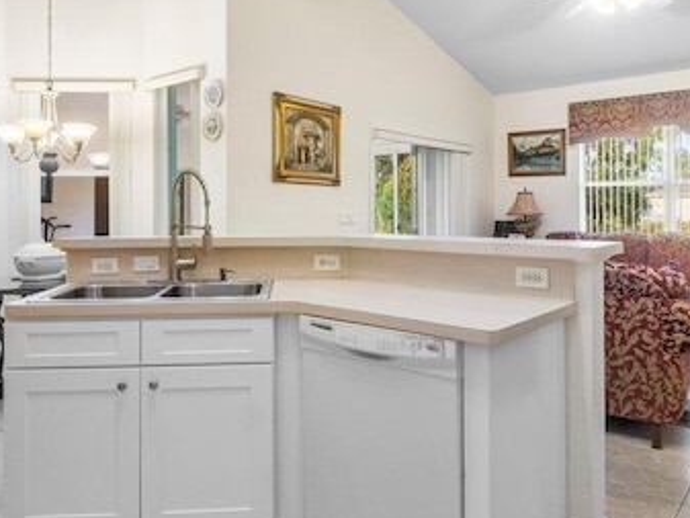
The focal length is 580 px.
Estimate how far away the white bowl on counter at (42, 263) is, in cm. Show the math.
Opposite edges: (12, 261), (66, 261)
Physical size ~ 33.8 cm
Apparent size = 66 - 12 = 54 px
Depth = focal length * physical size / apparent size = 580 * 33.8 / 54 = 363.0 cm
